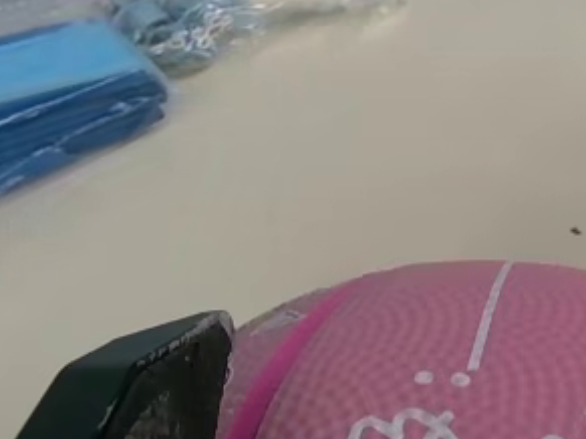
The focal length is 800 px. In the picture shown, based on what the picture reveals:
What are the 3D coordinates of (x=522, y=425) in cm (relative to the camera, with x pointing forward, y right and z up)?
(7.9, 2.4, -2.2)

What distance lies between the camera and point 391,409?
0.085 meters

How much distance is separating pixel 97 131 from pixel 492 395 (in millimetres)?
407

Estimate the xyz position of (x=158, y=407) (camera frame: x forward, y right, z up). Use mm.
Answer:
(79, -13, -18)

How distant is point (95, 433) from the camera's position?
0.068 metres

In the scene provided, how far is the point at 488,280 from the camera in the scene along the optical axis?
4.29 inches

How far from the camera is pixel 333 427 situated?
0.086 meters

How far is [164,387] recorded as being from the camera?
0.265 feet

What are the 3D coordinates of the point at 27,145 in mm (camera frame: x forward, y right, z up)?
(445, -138, 38)

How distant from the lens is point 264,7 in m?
0.560

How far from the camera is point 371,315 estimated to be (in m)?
0.107

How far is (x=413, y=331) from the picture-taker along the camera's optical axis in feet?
0.324

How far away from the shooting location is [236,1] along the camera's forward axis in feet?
1.827

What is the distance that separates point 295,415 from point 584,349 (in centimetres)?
3.5

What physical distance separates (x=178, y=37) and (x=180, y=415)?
47.3 cm
